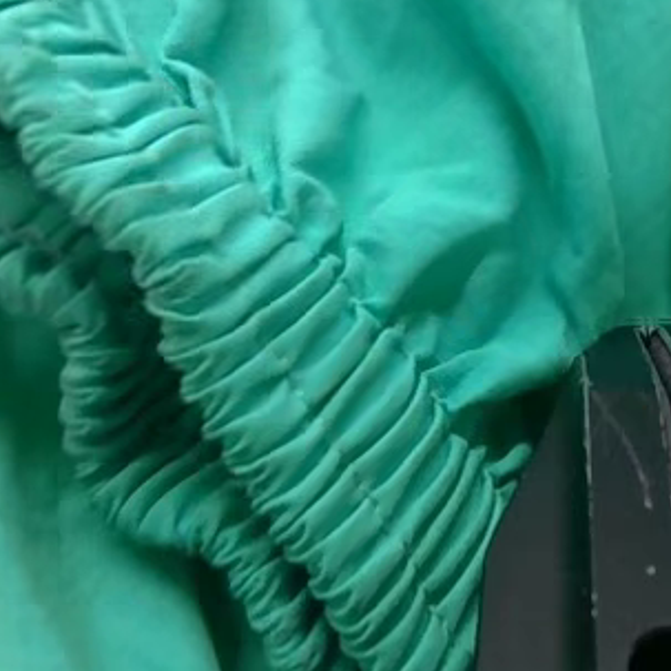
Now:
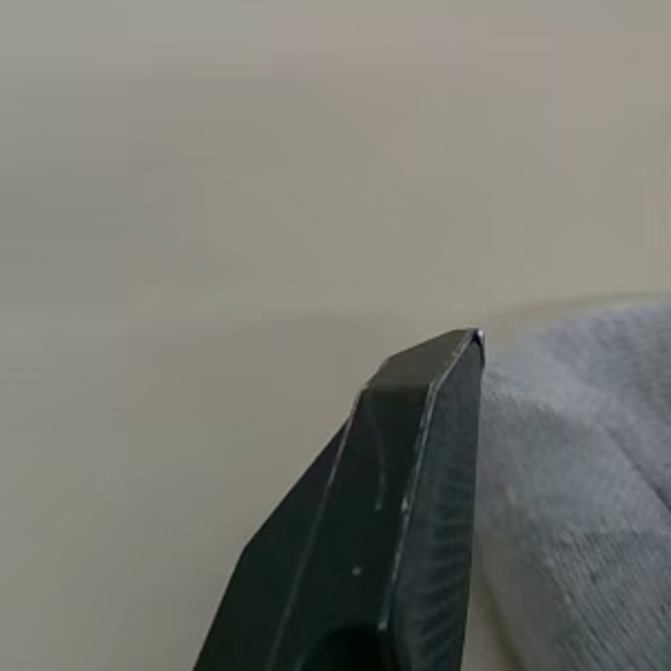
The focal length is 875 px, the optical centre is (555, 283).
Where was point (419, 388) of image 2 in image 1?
on the gripper
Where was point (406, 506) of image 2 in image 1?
on the gripper
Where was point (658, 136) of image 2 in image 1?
out of view
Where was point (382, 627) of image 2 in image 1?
on the gripper
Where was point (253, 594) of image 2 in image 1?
on the gripper
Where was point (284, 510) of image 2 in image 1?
on the gripper
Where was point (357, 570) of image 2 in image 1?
on the gripper
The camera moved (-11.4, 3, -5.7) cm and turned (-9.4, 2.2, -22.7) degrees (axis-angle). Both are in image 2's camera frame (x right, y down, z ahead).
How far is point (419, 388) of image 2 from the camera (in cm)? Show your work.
Match in image 1: it moves with the camera, so can't triangulate
Depth ≈ 7.4 cm
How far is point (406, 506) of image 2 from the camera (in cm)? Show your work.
Match in image 1: it moves with the camera, so can't triangulate
Depth ≈ 6.5 cm
